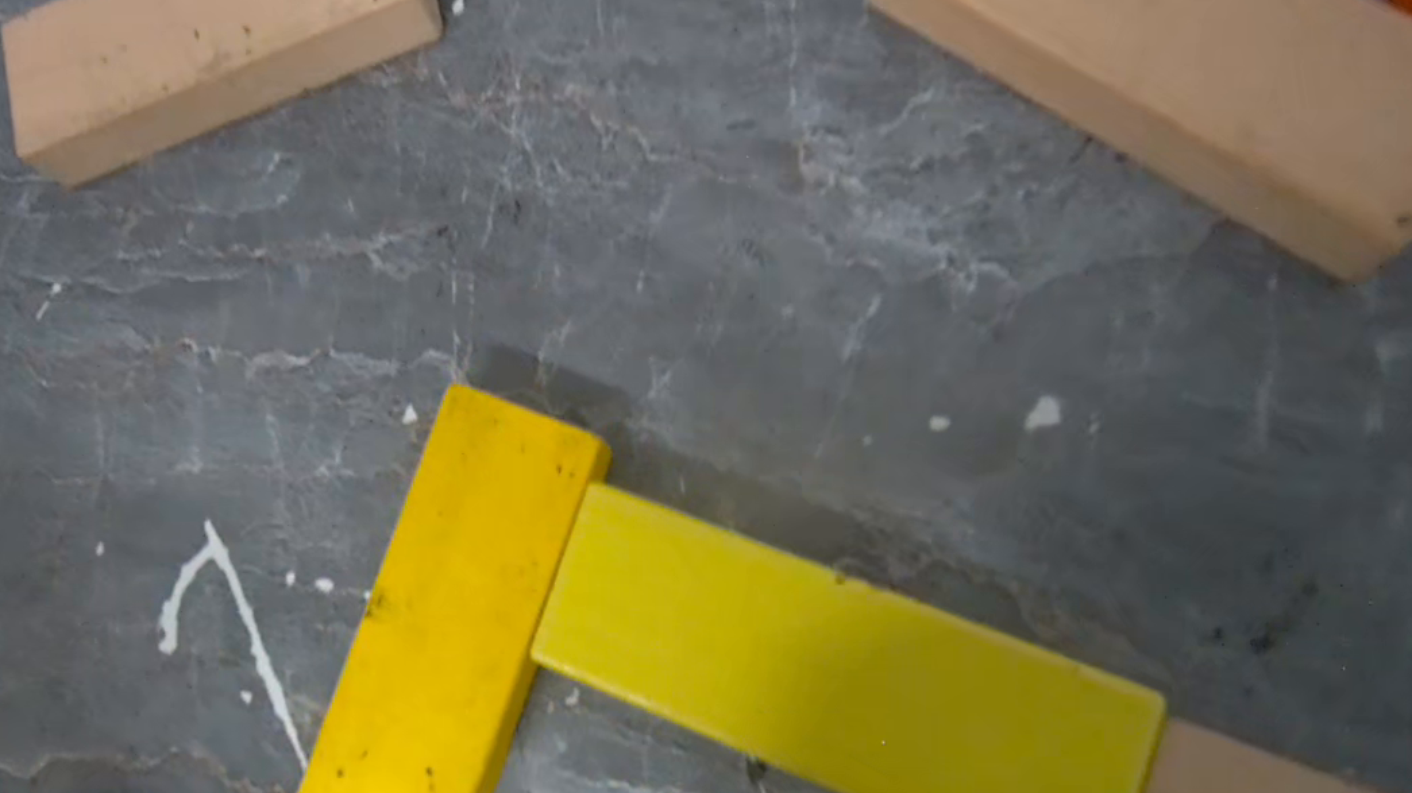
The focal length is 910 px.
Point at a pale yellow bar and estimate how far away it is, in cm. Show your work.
Pixel: (849, 700)
Edge pixels: (811, 782), (892, 592)
Size in the image = sqrt((892 - 811)^2 + (782 - 592)^2) = 207 px
True size: about 2.9 cm
Depth = focal length * true size / size in the image = 910 * 2.9 / 207 = 12.7 cm
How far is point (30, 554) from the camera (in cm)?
18.6
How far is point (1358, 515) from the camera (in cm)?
13.8
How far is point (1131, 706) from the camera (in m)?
0.128
